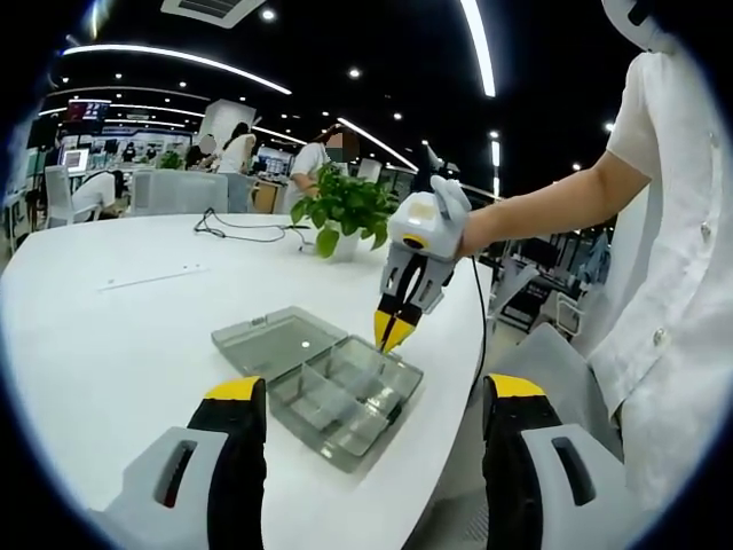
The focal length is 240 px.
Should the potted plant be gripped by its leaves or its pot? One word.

pot

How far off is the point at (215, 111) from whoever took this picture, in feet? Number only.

12

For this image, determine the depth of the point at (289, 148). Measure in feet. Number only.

17

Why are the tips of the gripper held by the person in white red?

They're yellow, not red.

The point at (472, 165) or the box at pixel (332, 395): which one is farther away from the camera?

point at (472, 165)

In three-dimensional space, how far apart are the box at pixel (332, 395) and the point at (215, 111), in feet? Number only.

20

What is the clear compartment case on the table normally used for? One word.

storage

